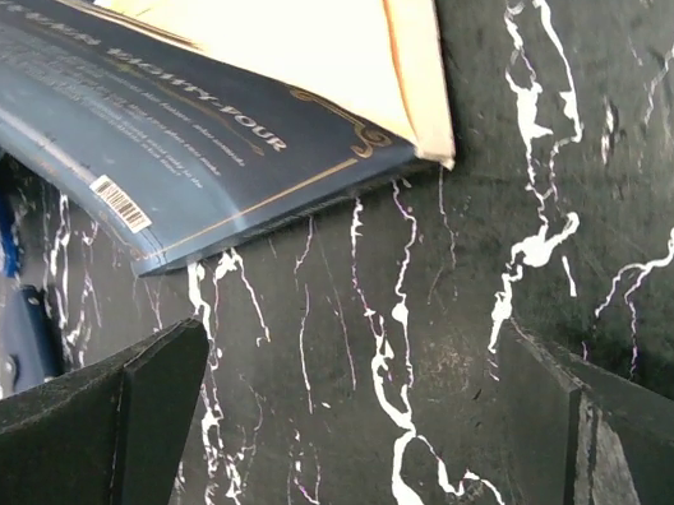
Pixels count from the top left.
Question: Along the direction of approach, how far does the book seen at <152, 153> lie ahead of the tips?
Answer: 0.092 m

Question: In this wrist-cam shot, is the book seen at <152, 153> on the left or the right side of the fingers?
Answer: left

